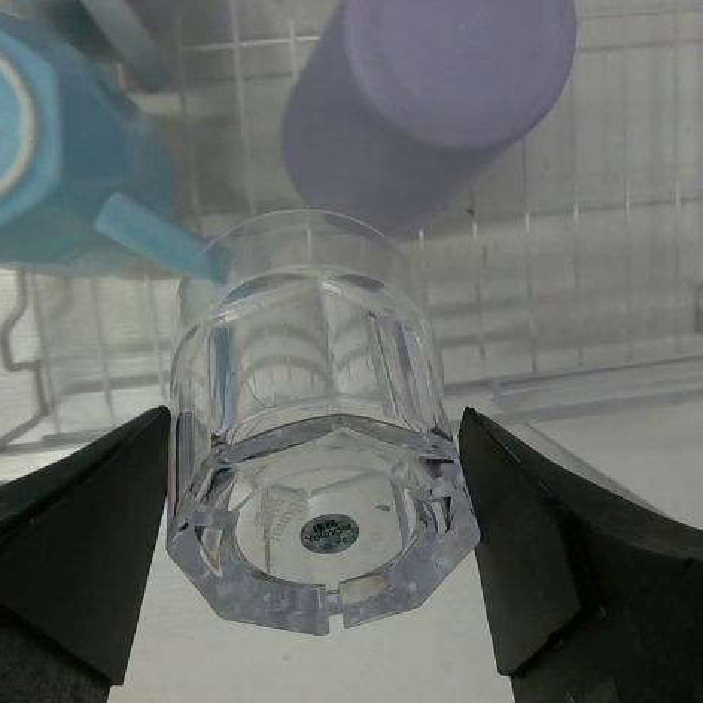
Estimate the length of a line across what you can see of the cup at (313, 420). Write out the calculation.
Real size: about 5.9 cm
Endpoints: (173, 451), (441, 392)
Apparent size = sqrt((441 - 173)^2 + (451 - 392)^2) = 274 px
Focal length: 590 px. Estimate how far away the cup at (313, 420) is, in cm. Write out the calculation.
Depth = focal length * real size / apparent size = 590 * 5.9 / 274 = 12.7 cm
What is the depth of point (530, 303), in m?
0.336
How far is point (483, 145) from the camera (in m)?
0.153
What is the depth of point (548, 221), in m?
0.330
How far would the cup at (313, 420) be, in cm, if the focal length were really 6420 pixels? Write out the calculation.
Depth = focal length * real size / apparent size = 6420 * 5.9 / 274 = 138.2 cm
